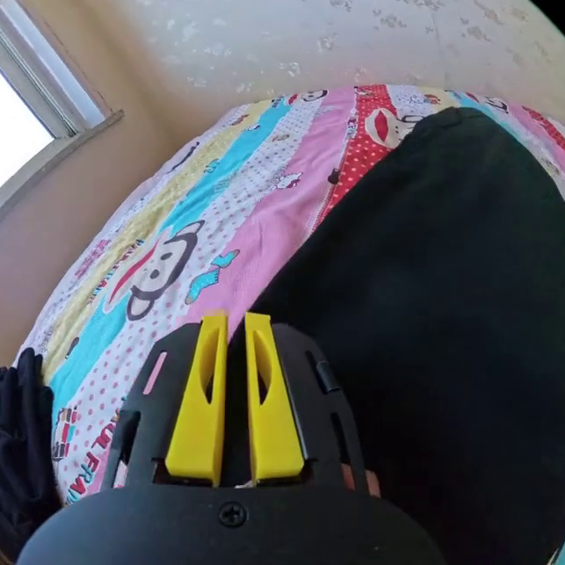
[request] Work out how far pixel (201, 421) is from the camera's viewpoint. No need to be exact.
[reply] Around 6 cm.
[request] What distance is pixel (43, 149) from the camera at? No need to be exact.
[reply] Around 69 cm.
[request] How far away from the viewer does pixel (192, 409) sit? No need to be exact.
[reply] Around 6 cm.
